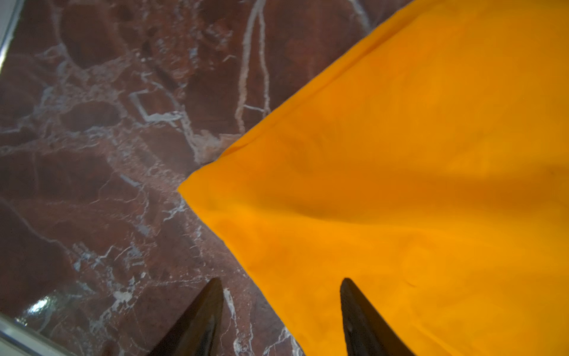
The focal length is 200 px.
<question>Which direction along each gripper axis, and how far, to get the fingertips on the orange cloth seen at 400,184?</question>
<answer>8 cm to the right / 3 cm up / 5 cm forward</answer>
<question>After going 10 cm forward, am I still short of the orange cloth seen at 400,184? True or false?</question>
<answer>false</answer>
